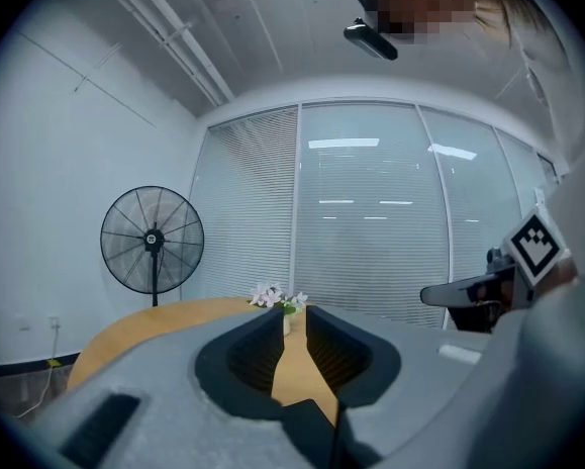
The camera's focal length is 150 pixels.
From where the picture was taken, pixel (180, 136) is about 51 in away.
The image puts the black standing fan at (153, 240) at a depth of 34 in.
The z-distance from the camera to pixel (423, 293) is 6 in.
